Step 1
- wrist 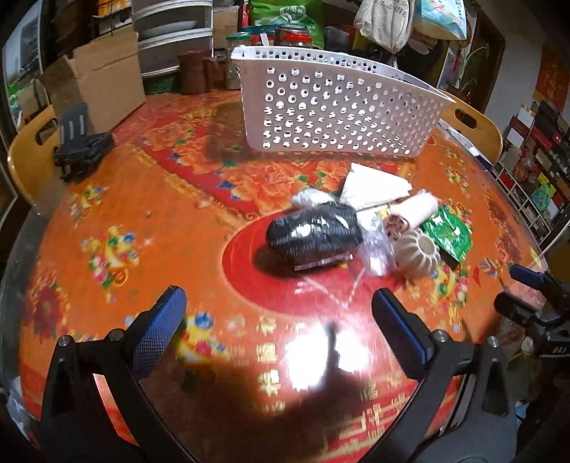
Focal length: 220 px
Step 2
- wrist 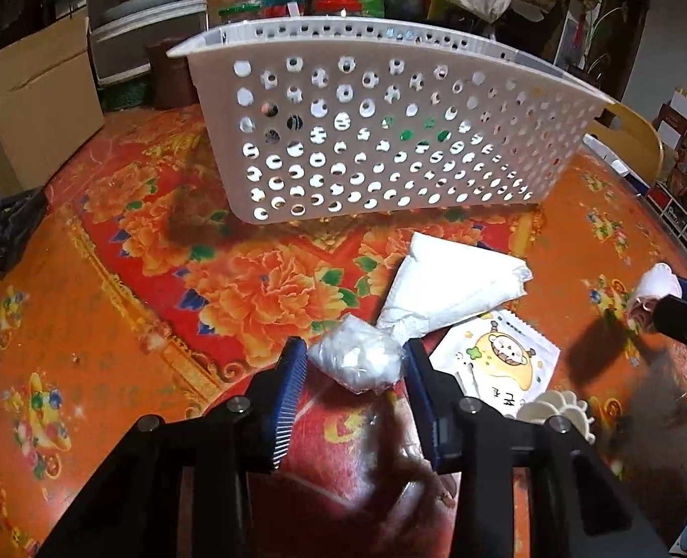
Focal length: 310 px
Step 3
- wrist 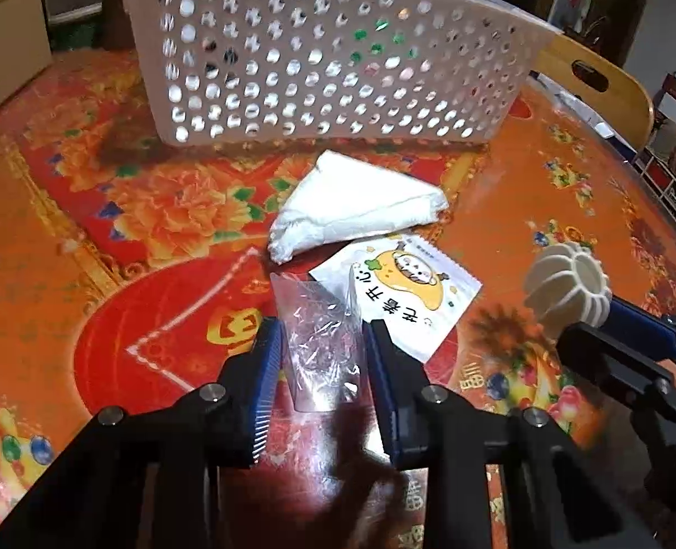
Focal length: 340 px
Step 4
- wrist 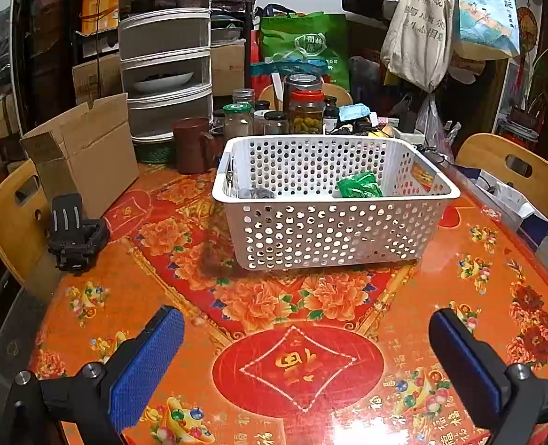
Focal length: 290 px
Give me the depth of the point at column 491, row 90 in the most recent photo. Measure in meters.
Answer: 1.549
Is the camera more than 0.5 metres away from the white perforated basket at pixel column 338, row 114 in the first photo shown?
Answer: Nope
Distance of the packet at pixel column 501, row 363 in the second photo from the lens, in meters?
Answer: 0.139
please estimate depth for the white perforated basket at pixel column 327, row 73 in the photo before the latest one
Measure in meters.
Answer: 0.172
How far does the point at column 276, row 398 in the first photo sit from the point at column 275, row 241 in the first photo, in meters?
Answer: 0.107
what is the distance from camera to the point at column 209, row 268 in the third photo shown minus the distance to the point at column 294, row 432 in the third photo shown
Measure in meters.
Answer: 0.038
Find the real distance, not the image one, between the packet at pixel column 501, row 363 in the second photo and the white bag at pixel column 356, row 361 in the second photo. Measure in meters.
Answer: 0.079
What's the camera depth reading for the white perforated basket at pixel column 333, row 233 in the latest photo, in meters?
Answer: 0.329
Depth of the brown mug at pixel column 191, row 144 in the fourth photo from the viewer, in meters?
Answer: 0.593
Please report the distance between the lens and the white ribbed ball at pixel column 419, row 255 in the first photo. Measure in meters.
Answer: 0.142
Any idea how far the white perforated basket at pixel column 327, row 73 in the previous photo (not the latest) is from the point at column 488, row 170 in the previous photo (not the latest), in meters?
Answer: 0.152
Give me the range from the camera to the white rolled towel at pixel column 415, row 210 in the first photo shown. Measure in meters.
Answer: 0.170
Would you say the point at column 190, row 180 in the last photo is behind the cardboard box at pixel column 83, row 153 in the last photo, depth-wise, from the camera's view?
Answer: Yep
